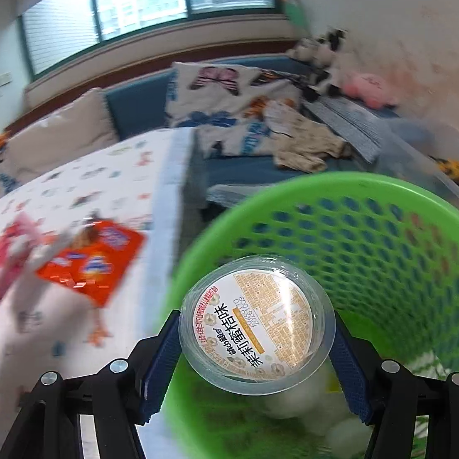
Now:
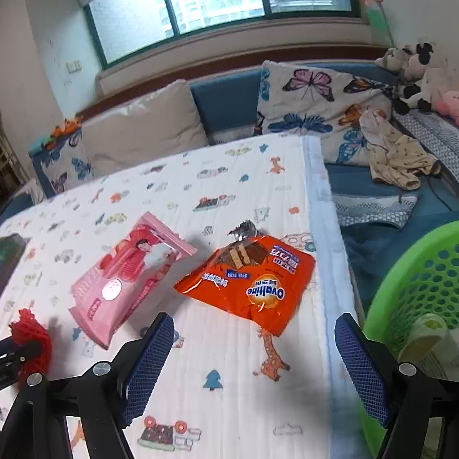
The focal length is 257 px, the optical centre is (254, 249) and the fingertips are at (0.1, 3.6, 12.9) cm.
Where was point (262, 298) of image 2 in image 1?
[93, 273]
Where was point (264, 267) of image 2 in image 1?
[95, 247]
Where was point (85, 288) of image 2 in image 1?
out of view
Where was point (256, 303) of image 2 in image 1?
[88, 278]
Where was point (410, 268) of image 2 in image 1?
[226, 232]
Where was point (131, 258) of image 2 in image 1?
[2, 249]
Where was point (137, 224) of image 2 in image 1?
[13, 222]
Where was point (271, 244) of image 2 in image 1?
[105, 226]
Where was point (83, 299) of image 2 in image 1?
out of view
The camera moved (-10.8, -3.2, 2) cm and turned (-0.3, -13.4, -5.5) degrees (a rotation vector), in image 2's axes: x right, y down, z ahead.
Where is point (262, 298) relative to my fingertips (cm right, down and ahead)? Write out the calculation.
In image 1: (93, 273)
Lens distortion: too large to triangulate
Depth by eye ≈ 21.0 cm
Right of the camera = (x - centre x) · depth / focal length = (262 - 254) · 21.0 / 257 = 0.7 cm
Down from the camera = (y - centre y) · depth / focal length = (298 - 249) · 21.0 / 257 = 4.0 cm
Offset = (right, down, depth) - fingertips = (0.7, 4.0, 21.0) - (0.1, 3.6, 12.9) = (0.6, 0.4, 8.1) cm
Between the fingers? no
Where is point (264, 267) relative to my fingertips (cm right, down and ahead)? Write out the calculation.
In image 1: (95, 247)
Lens distortion: too large to triangulate
Depth by eye ≈ 22.6 cm
Right of the camera = (x - centre x) · depth / focal length = (264 - 254) · 22.6 / 257 = 0.9 cm
Down from the camera = (y - centre y) · depth / focal length = (267 - 249) · 22.6 / 257 = 1.6 cm
Offset = (right, down, depth) - fingertips = (0.9, 1.6, 22.6) - (0.1, 3.6, 12.9) = (0.8, -2.0, 9.7) cm
Between the fingers? no
